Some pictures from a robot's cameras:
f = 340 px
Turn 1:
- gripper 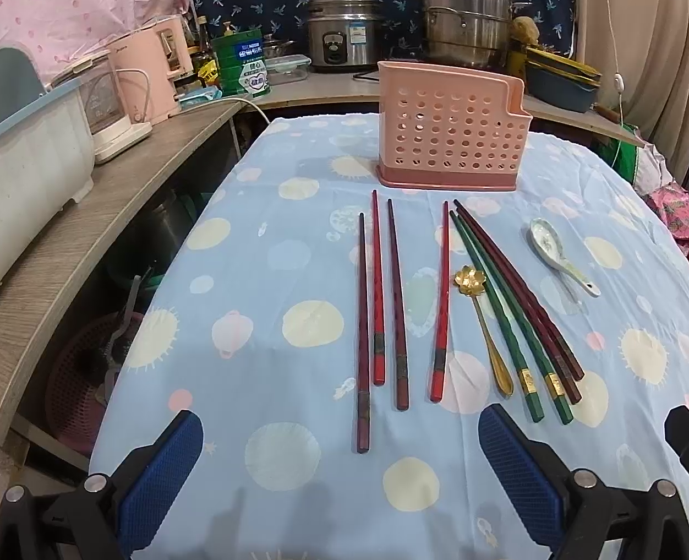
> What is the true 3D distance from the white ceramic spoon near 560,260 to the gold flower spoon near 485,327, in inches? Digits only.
5.1
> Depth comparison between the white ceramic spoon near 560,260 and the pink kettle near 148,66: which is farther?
pink kettle
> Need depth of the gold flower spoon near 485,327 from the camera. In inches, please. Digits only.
9.7
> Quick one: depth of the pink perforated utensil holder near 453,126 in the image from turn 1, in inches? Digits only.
13.3
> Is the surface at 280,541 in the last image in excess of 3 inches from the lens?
yes
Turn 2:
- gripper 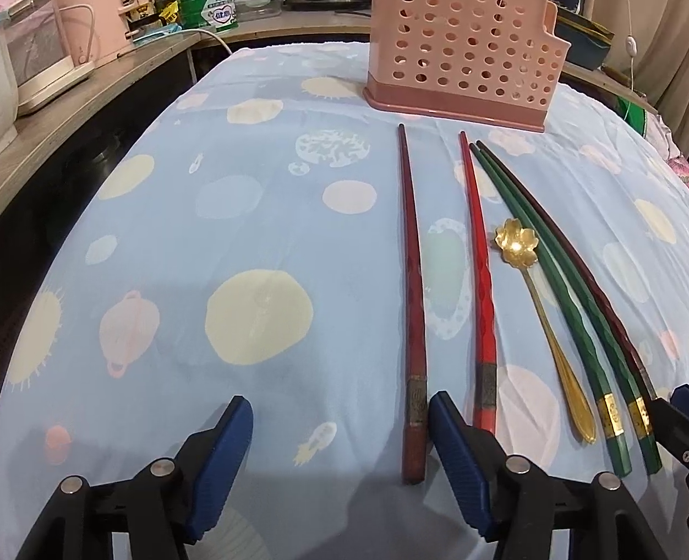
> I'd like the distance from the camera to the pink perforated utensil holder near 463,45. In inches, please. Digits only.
8.5
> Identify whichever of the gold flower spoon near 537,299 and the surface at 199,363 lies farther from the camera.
gold flower spoon near 537,299
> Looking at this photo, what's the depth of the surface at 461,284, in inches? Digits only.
6.0
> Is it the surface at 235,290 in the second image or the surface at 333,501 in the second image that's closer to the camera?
surface at 333,501 in the second image
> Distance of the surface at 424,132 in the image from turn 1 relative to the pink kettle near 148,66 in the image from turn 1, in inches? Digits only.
24.4
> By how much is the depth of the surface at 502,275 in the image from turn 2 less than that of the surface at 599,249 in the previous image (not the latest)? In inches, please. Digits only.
5.9
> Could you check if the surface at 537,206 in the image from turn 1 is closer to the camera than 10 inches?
no
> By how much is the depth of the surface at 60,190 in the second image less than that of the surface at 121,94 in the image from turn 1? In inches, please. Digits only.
5.5
